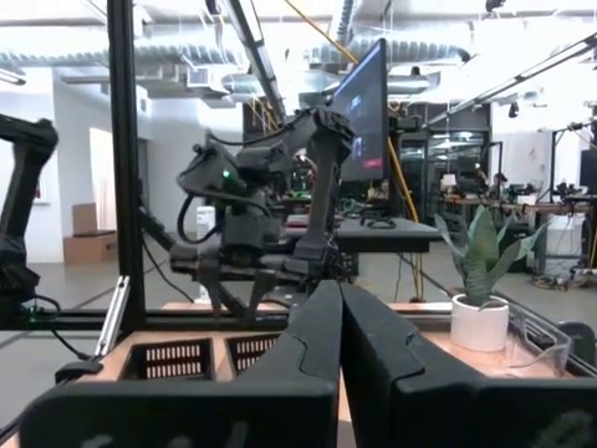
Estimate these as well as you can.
Would you say the spot at pixel (224, 296) is behind the spot at pixel (577, 72), depth-wise, from the camera's view? Write 1 for yes and 0 for no.
0
Would you say the spot at pixel (225, 183) is behind the spot at pixel (495, 61), depth-wise, from the camera's view? Write 1 for yes and 0 for no.
0
Find the depth of the spot at pixel (562, 168). A rough figure will do.
About 4.8 m.
What distance is there between the spot at pixel (225, 183) and the spot at pixel (562, 168)? A rough figure will do.
About 5.5 m.
Now find how far the spot at pixel (412, 106) is from the spot at pixel (495, 61). A rough figure will do.
About 1.0 m.
